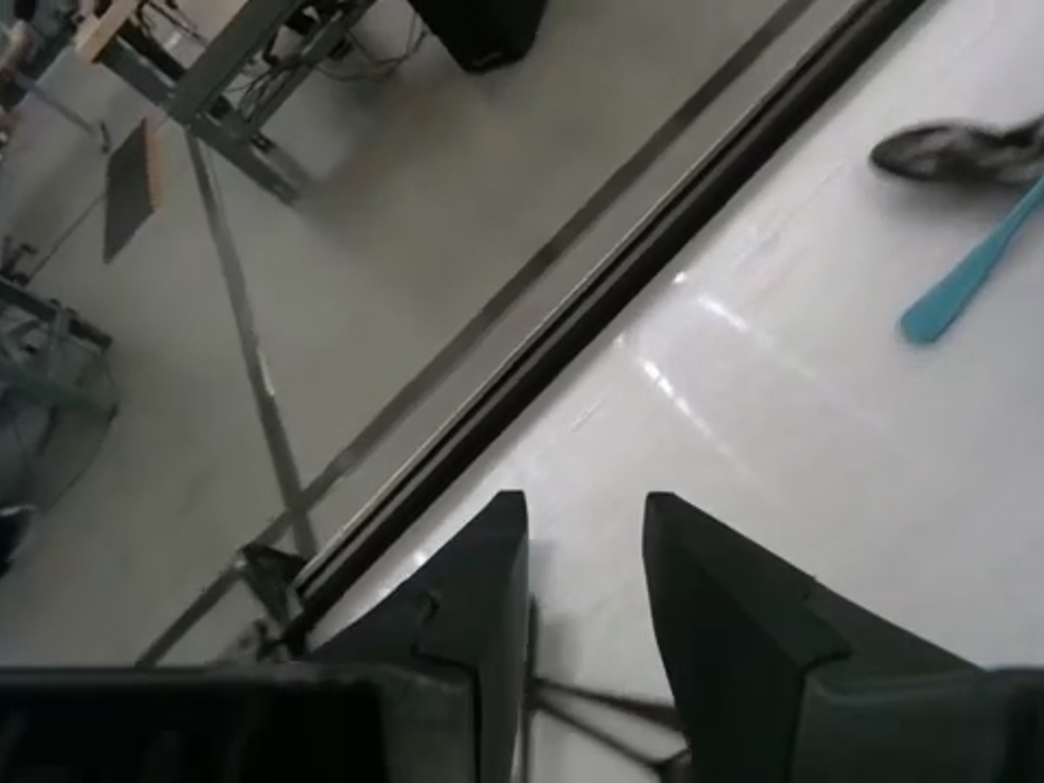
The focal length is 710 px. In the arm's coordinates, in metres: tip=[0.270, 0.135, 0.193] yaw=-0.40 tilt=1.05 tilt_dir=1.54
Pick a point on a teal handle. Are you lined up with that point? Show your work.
Teal handle: at (925, 322)
Where the gripper would land if lowered straight down: (851, 719)
Gap right in the image: about 0.069 m
Gap up in the image: about 0.148 m
Image right, in the arm's axes = (cos(yaw), sin(yaw)) = (cos(-0.40), sin(-0.40)) = (0.921, -0.389)
Image up, in the arm's axes = (-sin(yaw), cos(yaw)) = (0.389, 0.921)
Move = gap right * image right + gap up * image up = 0.069 * (0.921, -0.389) + 0.148 * (0.389, 0.921) = (0.121, 0.109) m
Goal = tip + move = (0.270, 0.135) + (0.121, 0.109) = (0.391, 0.244) m
Length of the move = sqrt(0.121^2 + 0.109^2) = 0.163 m
Lined up (within 0.02 m)? 0.163 >= 0.02, so no
